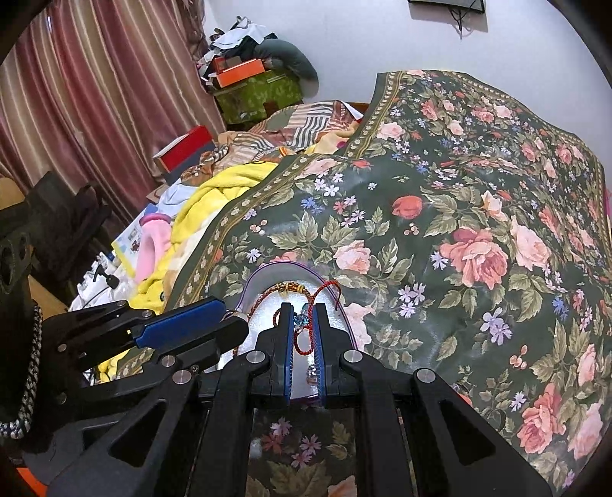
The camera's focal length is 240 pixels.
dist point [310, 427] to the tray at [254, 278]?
roughly 11.2 cm
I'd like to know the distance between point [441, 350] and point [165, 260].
roughly 43.5 cm
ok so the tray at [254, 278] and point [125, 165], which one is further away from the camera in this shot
point [125, 165]
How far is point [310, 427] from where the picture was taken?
roughly 12.1 cm
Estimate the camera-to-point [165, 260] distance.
roughly 39.0 cm
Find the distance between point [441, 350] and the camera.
roughly 13.3 cm
